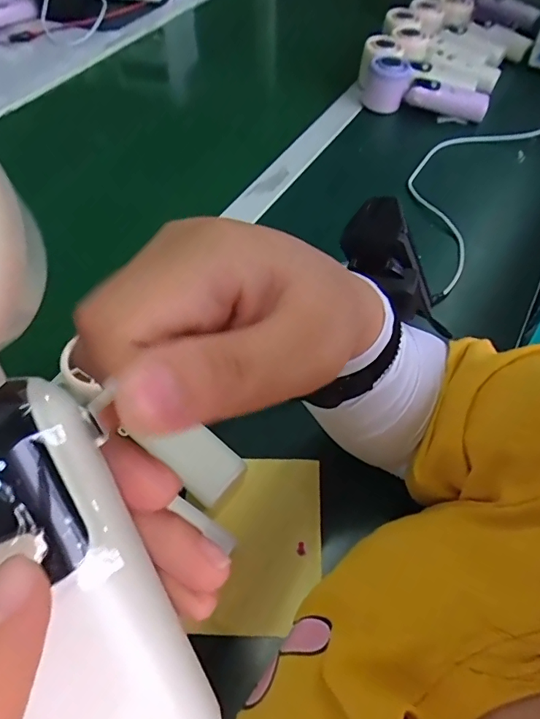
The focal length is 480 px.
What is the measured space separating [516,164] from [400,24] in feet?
1.119

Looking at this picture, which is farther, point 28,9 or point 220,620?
point 28,9

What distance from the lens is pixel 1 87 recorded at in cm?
72.7

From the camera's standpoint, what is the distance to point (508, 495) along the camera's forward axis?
0.750 ft

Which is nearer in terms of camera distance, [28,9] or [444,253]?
[444,253]

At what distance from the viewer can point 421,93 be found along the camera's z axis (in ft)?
2.148

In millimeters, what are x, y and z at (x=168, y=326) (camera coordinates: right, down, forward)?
(-25, -8, 118)

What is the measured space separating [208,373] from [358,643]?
0.609 ft

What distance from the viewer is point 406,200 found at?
576 mm

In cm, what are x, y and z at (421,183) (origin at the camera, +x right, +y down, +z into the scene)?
(21.9, -25.5, 69.6)

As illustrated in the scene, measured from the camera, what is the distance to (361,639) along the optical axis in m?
0.229

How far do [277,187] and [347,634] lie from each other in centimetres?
49.5

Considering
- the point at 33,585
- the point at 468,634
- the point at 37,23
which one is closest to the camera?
the point at 33,585

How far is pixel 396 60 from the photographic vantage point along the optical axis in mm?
666

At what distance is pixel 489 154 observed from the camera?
2.019 ft

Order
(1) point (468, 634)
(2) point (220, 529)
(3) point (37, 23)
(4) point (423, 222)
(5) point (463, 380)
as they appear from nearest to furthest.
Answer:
(1) point (468, 634) < (5) point (463, 380) < (2) point (220, 529) < (4) point (423, 222) < (3) point (37, 23)

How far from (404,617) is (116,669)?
0.516ft

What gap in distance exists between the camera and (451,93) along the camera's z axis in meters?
0.643

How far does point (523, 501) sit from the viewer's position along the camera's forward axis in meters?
0.221

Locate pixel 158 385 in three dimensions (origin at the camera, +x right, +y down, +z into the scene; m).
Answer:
(-0.025, 0.006, 0.107)

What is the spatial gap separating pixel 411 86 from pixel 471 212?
7.70 inches

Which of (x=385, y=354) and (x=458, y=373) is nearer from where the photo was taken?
(x=385, y=354)

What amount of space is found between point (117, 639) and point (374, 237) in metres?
0.192
